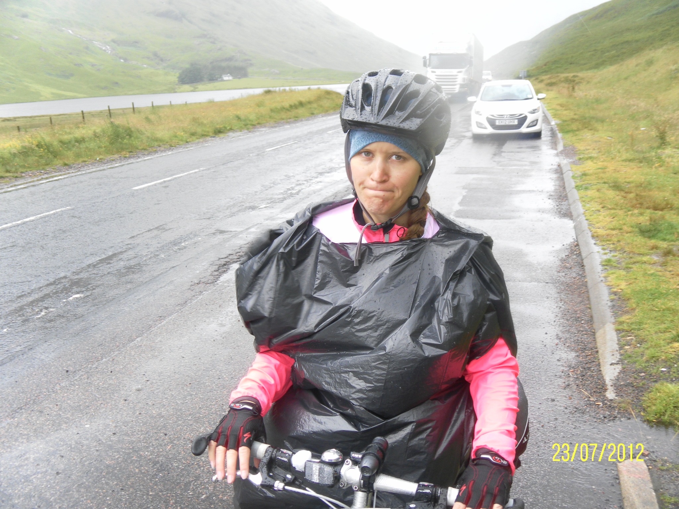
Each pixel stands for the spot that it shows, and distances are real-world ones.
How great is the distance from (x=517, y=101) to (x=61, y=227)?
13.8 meters

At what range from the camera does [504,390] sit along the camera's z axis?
1.65 meters

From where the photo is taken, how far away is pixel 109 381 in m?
4.02

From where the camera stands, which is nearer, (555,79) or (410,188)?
(410,188)

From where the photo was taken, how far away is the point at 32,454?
322 centimetres

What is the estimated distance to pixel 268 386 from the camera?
1.77m

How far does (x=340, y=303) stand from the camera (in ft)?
5.52

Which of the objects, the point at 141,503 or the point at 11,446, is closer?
the point at 141,503

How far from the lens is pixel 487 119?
1686cm

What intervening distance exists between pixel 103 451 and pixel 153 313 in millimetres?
2090

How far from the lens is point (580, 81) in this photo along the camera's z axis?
138 ft

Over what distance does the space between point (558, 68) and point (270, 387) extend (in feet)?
251

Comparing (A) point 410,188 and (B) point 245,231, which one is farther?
(B) point 245,231

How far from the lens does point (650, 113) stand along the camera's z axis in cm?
1805

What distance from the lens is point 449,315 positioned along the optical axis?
158 centimetres

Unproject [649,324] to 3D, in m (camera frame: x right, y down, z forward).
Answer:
(2.37, 0.54, 4.31)

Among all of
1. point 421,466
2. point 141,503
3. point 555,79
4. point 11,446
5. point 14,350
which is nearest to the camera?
point 421,466

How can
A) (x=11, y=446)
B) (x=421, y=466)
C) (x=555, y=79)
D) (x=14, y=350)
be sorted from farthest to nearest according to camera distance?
(x=555, y=79), (x=14, y=350), (x=11, y=446), (x=421, y=466)

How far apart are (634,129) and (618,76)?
23.6 m

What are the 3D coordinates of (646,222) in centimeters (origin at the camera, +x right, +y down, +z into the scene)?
(382, -39, 702)

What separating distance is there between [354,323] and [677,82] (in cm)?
2901

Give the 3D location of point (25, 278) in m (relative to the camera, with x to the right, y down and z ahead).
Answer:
(-3.46, 0.26, 6.21)

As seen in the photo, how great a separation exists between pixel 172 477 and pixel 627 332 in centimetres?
339
